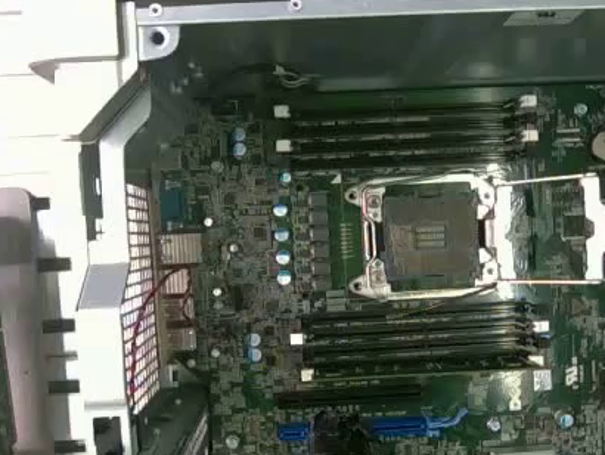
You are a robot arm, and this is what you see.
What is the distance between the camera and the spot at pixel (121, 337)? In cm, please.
20.7 cm
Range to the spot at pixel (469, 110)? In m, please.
0.359 m
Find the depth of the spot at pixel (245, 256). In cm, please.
35.9 cm
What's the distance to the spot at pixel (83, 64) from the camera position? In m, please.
0.212 m
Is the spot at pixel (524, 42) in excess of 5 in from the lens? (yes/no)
yes
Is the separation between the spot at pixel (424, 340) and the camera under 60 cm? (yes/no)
yes
